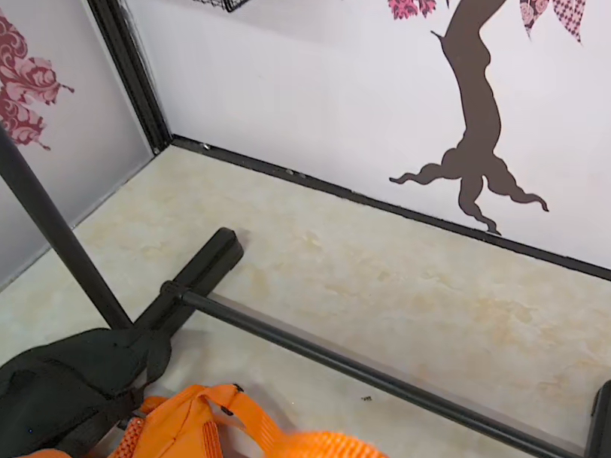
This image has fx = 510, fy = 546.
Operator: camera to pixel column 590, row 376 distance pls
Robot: The camera is 556 millimeters from pixel column 590, row 376.
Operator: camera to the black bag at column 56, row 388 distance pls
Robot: The camera is 614 millimeters from the black bag at column 56, row 388.
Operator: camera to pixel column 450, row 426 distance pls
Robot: The camera is 550 millimeters from pixel column 450, row 426.
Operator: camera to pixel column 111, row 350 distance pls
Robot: The camera is 628 millimeters from pixel column 111, row 350.
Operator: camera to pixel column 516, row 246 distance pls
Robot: The camera is 748 millimeters from pixel column 516, row 246.
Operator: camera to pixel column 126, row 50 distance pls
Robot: The camera is 920 millimeters from pixel column 126, row 50.
